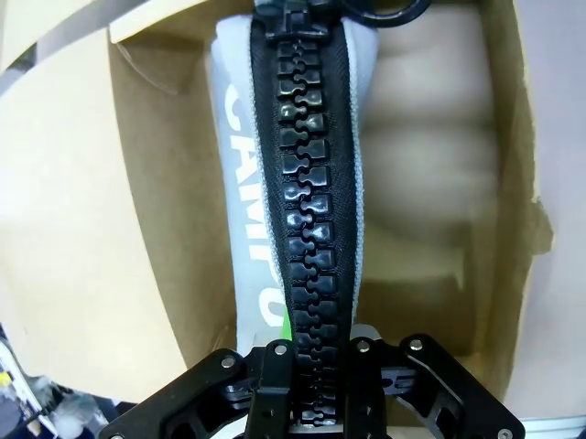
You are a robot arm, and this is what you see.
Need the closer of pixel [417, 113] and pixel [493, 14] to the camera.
Pixel [493, 14]
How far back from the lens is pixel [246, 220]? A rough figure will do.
7 inches
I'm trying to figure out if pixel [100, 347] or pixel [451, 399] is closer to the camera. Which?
Pixel [451, 399]
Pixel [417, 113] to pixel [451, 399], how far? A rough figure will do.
6 inches
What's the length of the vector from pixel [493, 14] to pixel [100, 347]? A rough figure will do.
12 inches
